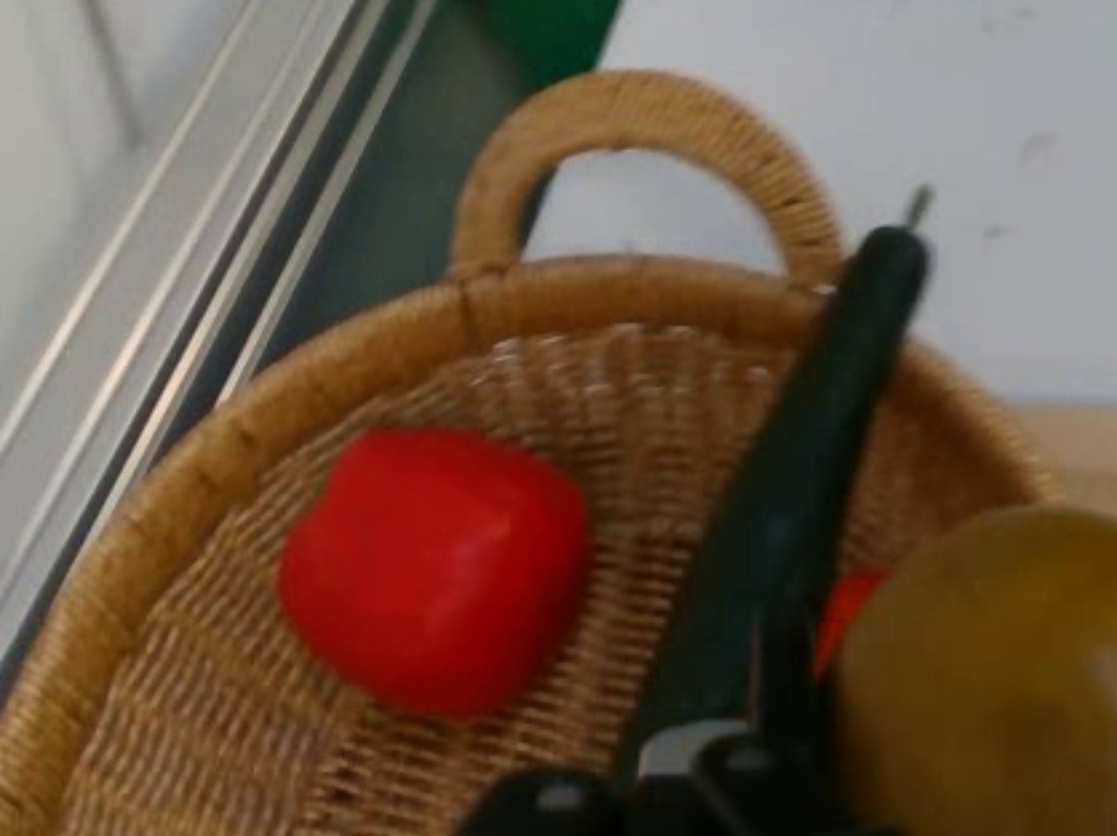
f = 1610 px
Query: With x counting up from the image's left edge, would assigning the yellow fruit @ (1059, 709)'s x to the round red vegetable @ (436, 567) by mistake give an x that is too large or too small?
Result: too large
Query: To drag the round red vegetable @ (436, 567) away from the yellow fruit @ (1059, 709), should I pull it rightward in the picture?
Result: no
